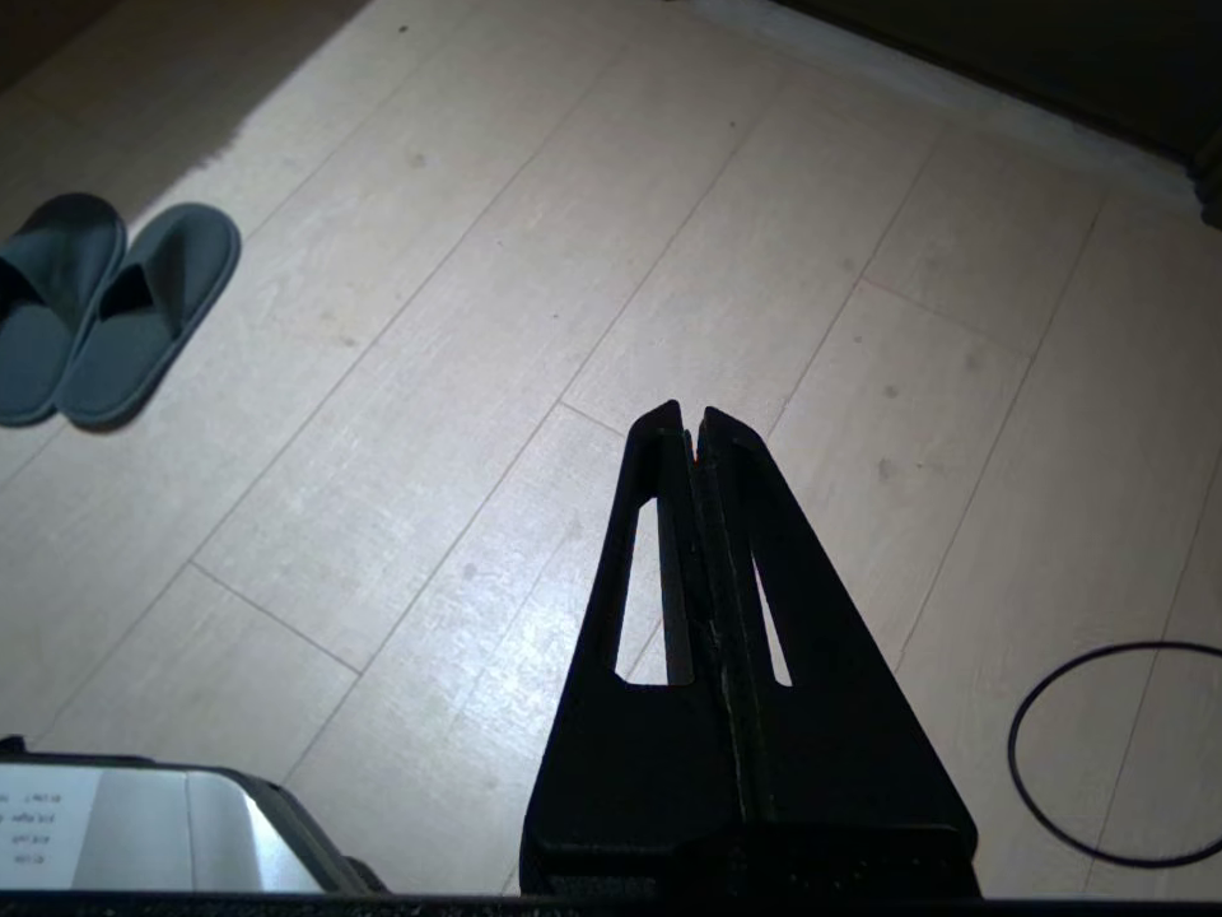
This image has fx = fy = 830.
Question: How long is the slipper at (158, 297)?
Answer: Roughly 10.7 inches.

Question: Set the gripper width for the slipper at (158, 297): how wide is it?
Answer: Roughly 3.9 inches.

